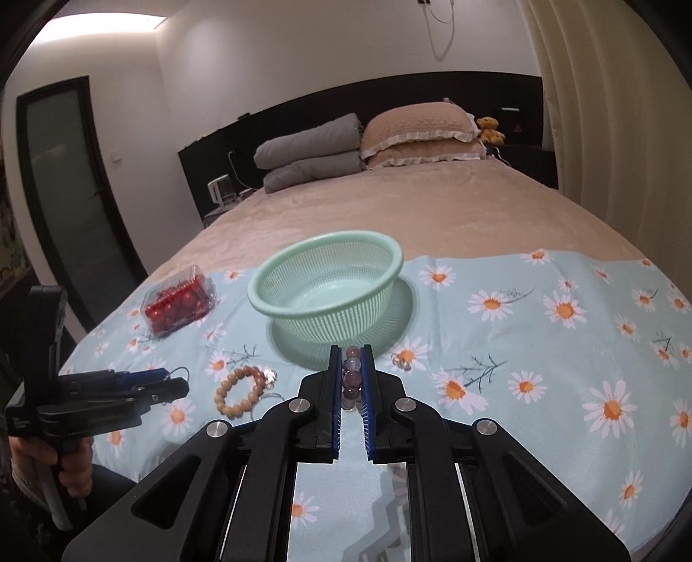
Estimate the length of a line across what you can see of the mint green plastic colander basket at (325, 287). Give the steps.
True size ≈ 17.2 cm
Edge pixels: (253, 306), (399, 273)
Size in pixels = √((399 − 253)² + (306 − 273)²) = 150 px
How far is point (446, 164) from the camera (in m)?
1.148
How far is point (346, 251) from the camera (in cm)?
43.9
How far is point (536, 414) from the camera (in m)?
0.176
